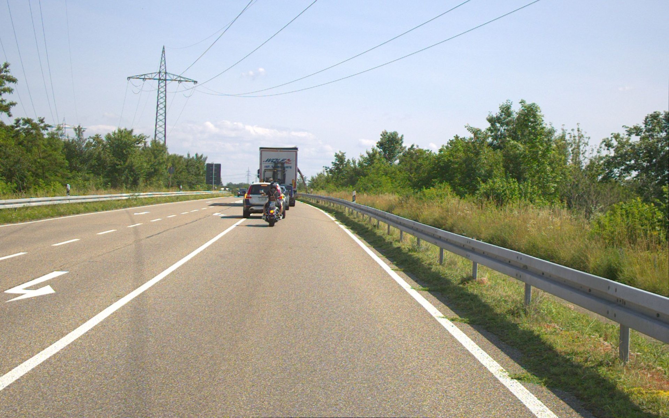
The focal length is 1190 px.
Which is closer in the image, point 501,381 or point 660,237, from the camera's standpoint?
point 501,381

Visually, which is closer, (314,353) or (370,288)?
(314,353)

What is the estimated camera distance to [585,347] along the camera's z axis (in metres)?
10.6

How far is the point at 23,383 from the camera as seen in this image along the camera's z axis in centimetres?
889

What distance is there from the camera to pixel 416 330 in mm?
12422

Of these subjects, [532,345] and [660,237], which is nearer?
[532,345]

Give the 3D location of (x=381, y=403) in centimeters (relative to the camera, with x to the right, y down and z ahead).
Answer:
(34, 137, 832)

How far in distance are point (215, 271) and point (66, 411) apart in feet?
39.6

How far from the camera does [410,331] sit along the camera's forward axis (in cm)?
1232

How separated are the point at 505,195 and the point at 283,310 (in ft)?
101

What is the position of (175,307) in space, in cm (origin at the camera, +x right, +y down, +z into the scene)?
(-186, 122, 1421)

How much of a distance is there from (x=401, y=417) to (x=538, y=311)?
5.76 meters

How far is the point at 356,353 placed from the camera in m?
10.7

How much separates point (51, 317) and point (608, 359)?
636 cm

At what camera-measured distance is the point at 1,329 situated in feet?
39.8

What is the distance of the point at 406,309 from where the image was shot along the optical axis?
47.3ft

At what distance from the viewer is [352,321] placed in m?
13.1

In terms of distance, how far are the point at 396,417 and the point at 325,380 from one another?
152 cm

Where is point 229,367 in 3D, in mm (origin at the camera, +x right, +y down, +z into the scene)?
(-847, 1332, 9824)

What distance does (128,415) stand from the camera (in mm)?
7840

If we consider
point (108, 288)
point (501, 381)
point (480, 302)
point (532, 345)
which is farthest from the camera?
point (108, 288)

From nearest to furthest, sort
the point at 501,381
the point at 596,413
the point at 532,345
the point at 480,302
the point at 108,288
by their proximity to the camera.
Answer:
the point at 596,413
the point at 501,381
the point at 532,345
the point at 480,302
the point at 108,288

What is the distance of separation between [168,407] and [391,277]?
11.3m
